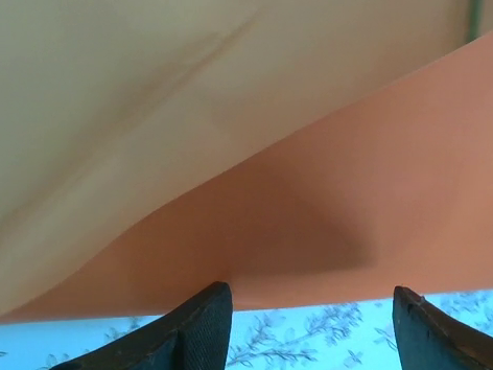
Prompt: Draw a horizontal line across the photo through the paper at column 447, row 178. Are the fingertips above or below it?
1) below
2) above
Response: 1)

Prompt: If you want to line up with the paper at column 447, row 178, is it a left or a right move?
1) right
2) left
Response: 1)

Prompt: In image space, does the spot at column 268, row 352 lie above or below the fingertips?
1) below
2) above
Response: 1)

